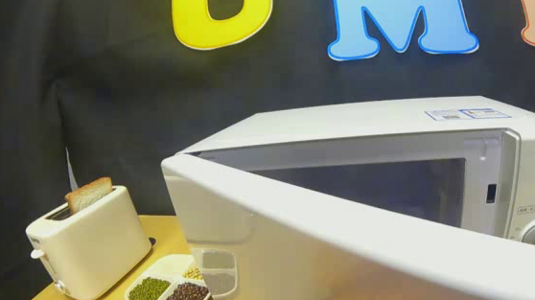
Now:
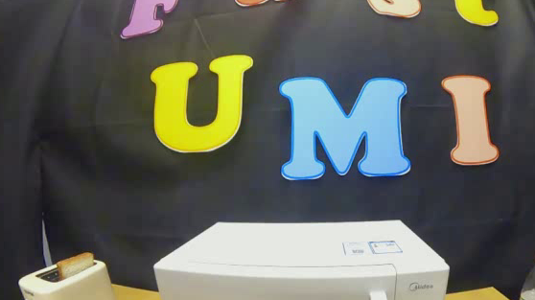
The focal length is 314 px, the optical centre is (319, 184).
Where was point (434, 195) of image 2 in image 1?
[507, 80]
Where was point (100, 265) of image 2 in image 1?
[119, 190]
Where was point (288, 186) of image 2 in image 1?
[336, 72]
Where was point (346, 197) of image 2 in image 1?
[407, 80]
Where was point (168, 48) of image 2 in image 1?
out of view
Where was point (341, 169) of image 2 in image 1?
[399, 45]
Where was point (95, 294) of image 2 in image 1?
[115, 229]
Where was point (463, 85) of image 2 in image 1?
out of view
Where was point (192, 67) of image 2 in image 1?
out of view
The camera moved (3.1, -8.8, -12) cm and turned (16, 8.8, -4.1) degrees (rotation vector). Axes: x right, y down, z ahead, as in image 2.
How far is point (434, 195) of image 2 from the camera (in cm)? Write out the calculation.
Same point in image 1: (507, 80)
Lens distortion: too large to triangulate
Estimated depth ≈ 79.5 cm
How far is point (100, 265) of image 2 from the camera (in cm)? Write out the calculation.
Same point in image 1: (119, 190)
Lens distortion: too large to triangulate
Estimated depth ≈ 54.3 cm
